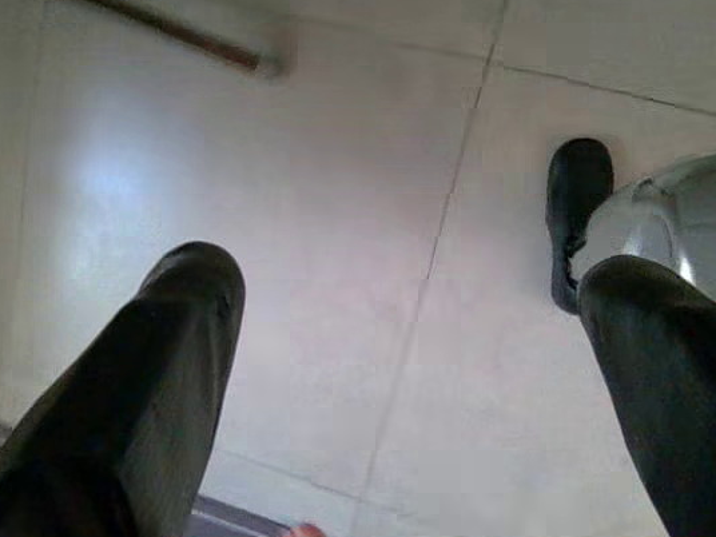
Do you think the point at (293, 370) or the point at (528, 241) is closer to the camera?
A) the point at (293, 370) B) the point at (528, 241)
B)
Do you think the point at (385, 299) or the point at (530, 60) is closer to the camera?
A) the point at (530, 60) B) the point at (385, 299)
A)
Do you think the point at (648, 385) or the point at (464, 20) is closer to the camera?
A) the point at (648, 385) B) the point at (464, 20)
A)
